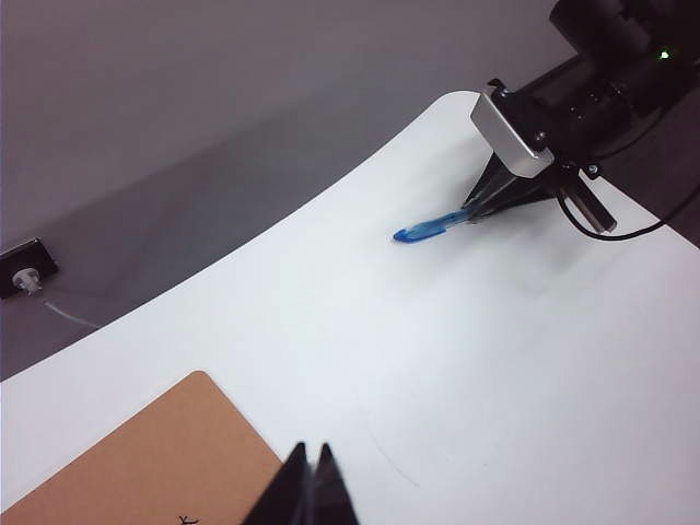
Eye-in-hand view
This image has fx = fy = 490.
Camera-wise, the spot at pixel (x=136, y=291) or the spot at pixel (x=538, y=406), which is closer?
Answer: The spot at pixel (x=538, y=406)
Camera-wise, the spot at pixel (x=86, y=430) or the spot at pixel (x=650, y=225), which is closer?
Answer: The spot at pixel (x=86, y=430)
Camera-wise, the spot at pixel (x=606, y=296) or the spot at pixel (x=558, y=490), which is closer?
Answer: The spot at pixel (x=558, y=490)
Work out how far the spot at pixel (x=423, y=219) is from the camera's viewpoint.
Answer: 18.6 in
